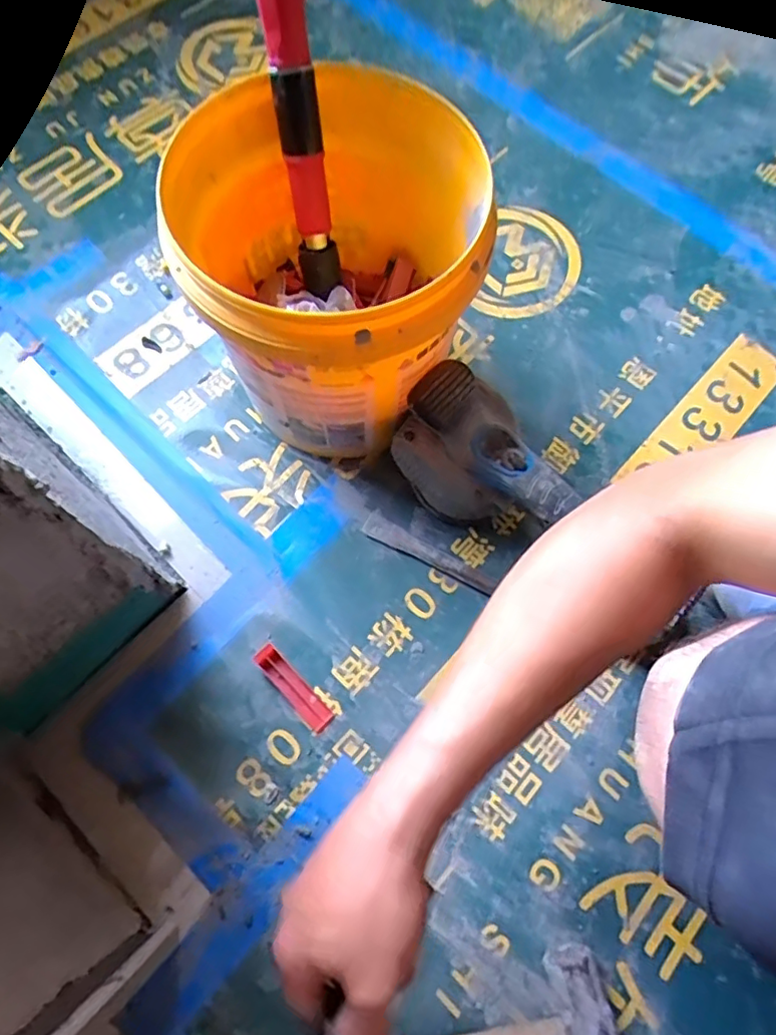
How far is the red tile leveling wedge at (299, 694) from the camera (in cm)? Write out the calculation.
Edges: (259, 650), (327, 727)
Real span ~ 9.2 cm
Apparent span = sqrt((327 - 259)**2 + (727 - 650)**2) = 103 px
Focal length ~ 590 px
Distance = focal length * real span / apparent span = 590 * 9.2 / 103 = 52.7 cm
